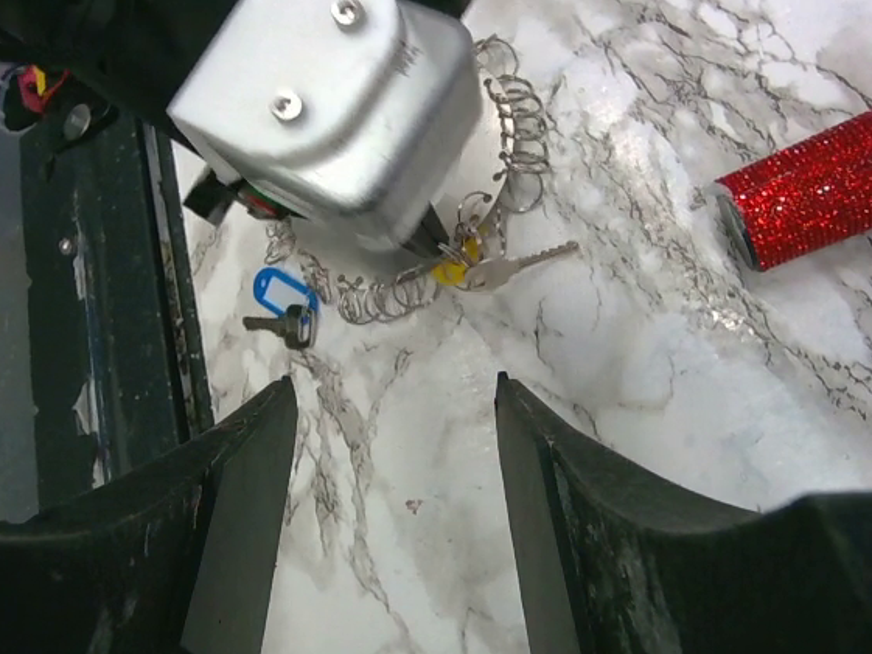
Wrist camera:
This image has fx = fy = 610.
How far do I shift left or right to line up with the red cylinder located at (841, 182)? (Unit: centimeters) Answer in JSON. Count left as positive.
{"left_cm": -14.9}
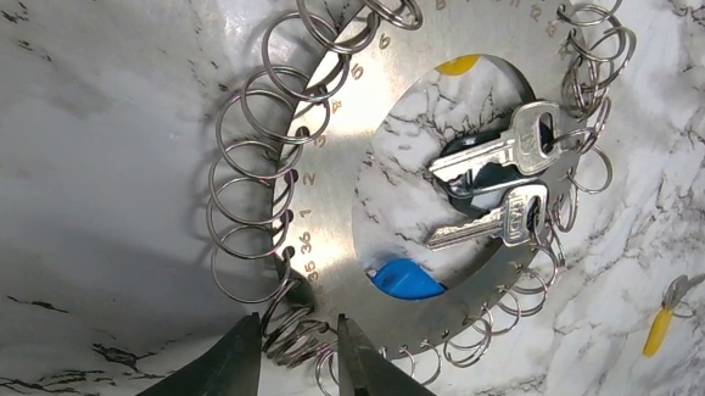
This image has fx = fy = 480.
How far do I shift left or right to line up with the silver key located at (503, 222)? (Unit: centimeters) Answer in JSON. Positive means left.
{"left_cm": -7.9}
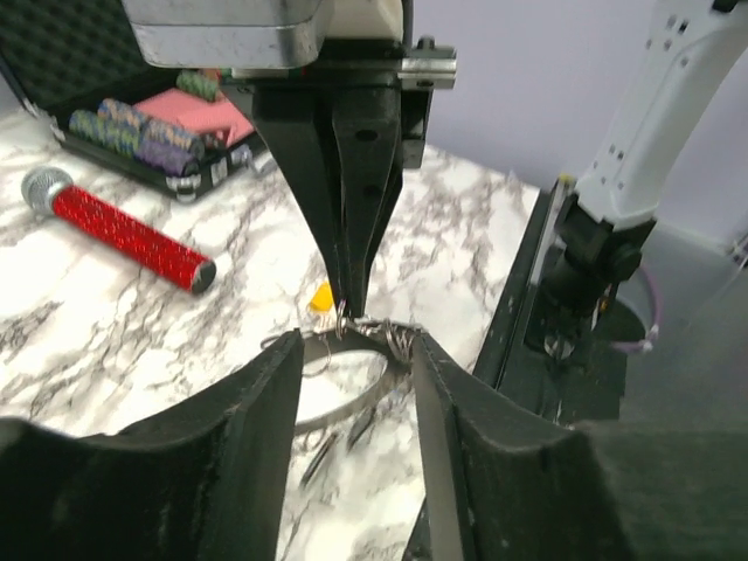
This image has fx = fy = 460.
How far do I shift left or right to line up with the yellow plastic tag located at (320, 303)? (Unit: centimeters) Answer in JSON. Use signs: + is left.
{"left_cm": 5.3}
